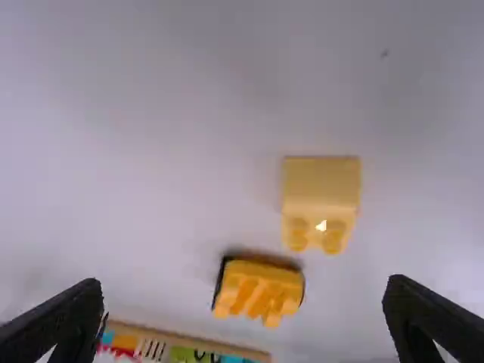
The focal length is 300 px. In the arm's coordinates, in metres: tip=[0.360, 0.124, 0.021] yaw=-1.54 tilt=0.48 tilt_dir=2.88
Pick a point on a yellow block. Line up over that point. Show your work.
Yellow block: at (320, 185)
Spot straight below the gripper: (264, 157)
Gap right in the image ≈ 0.025 m
Gap up in the image ≈ -0.002 m
Image right, in the arm's axes = (cos(yaw), sin(yaw)) = (cos(-1.54), sin(-1.54)) = (0.031, -1.000)
Image up, in the arm's axes = (-sin(yaw), cos(yaw)) = (1.000, 0.031)
Move = gap right * image right + gap up * image up = 0.025 * (0.031, -1.000) + (-0.002) * (1.000, 0.031) = (-0.001, -0.025) m
Goal = tip + move = (0.360, 0.124) + (-0.001, -0.025) = (0.359, 0.099) m
Distance to move = sqrt((-0.001)^2 + (-0.025)^2) = 0.025 m
Already lined up (within 0.02 m)? 0.025 >= 0.02, so no
